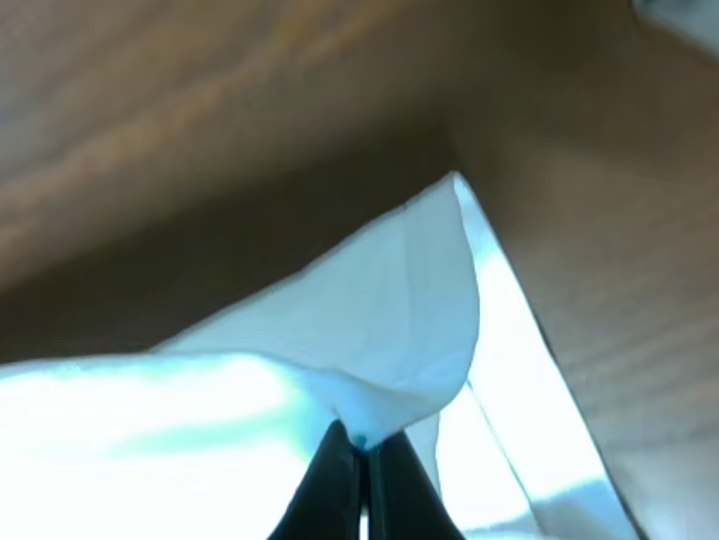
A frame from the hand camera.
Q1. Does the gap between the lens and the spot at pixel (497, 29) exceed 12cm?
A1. Yes

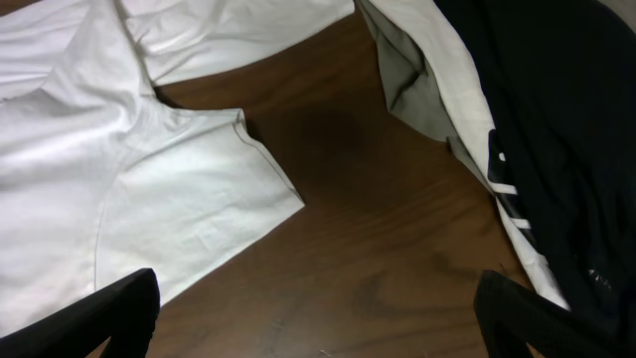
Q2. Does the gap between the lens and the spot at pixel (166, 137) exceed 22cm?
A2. Yes

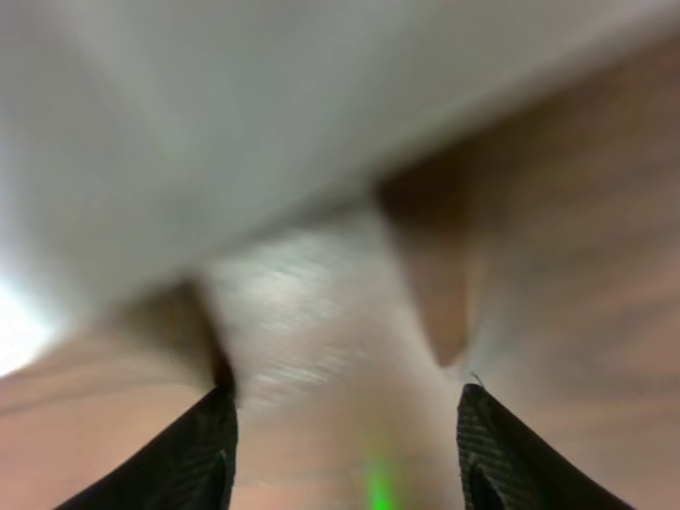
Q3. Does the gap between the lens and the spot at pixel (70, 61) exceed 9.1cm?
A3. No

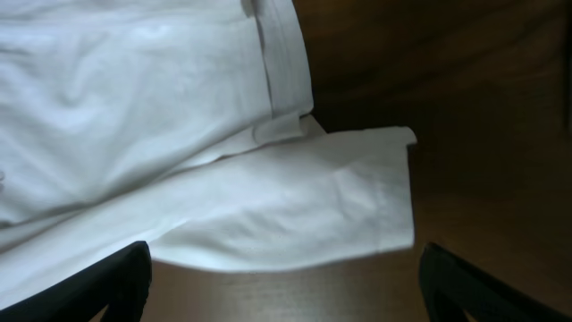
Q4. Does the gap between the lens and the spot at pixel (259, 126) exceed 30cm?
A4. No

